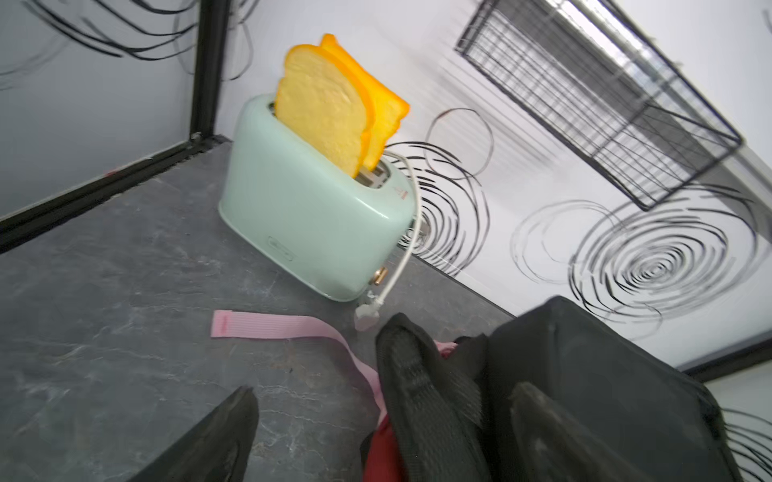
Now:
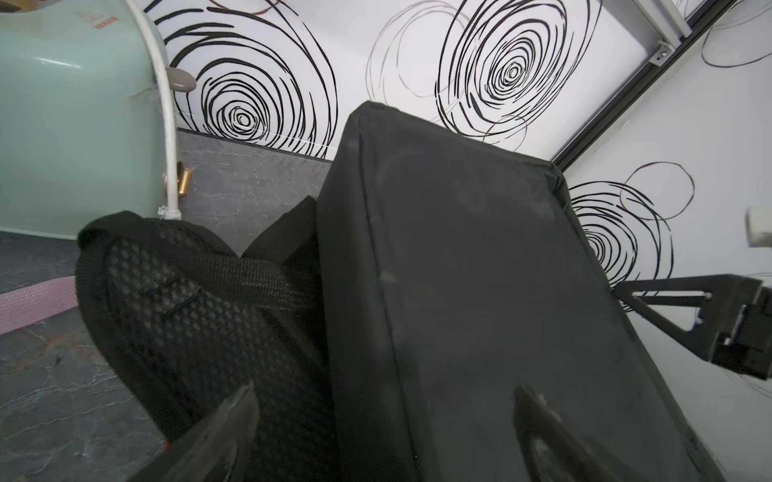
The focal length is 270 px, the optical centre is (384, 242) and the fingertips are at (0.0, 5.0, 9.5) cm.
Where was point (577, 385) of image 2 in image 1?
out of view
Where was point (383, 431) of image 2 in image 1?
out of view
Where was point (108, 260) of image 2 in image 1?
[392, 341]
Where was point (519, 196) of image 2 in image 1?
[670, 411]
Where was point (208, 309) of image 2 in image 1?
[431, 397]
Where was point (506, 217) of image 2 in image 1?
[656, 427]
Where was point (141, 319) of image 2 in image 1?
[403, 389]
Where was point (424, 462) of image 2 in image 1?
out of view
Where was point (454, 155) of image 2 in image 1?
[617, 354]
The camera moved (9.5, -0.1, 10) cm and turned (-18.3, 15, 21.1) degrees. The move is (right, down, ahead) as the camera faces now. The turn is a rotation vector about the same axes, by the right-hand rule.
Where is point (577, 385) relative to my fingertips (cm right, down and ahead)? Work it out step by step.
Same point in image 1: out of view, so can't triangulate
Depth ≈ 18.5 cm
Right of the camera ≈ 13.3 cm
Down from the camera ≈ 9.2 cm
Offset = (right, down, depth) - fingertips = (13.3, 9.2, 18.5) - (0.0, 5.0, 9.5) = (13.3, 4.2, 9.0) cm
Is that point where the fingertips would close? no
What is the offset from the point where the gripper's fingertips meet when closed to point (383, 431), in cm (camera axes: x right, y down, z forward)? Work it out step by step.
Same point in image 1: out of view, so can't triangulate
Depth ≈ 10.8 cm
Right of the camera ≈ 0.0 cm
Down from the camera ≈ 7.1 cm
Offset = (right, down, depth) - fingertips = (0.0, 7.1, 10.8) - (0.0, 5.0, 9.5) = (0.0, 2.1, 1.3) cm
Is that point where the fingertips would close? no
